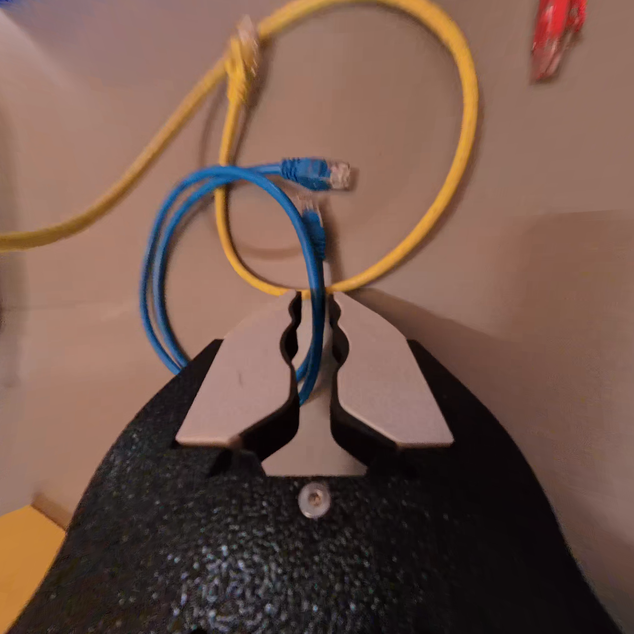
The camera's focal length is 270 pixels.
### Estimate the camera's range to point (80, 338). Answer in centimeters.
24.3

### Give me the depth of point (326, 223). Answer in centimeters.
15.8

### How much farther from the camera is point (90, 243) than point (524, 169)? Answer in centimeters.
11.1

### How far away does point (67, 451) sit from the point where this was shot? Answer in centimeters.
25.5

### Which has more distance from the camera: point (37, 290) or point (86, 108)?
point (37, 290)

